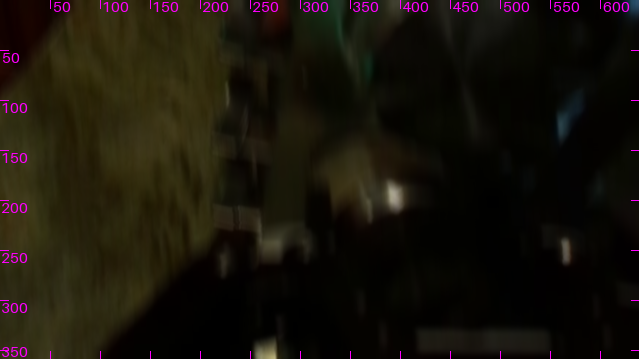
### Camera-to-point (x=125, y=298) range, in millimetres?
332 millimetres.

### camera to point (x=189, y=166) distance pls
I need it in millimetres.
421 millimetres.

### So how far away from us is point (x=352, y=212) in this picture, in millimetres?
150 millimetres.

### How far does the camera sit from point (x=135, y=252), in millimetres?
356 millimetres.

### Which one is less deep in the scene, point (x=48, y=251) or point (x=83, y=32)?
Point (x=48, y=251).

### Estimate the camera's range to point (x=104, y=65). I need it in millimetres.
489 millimetres.

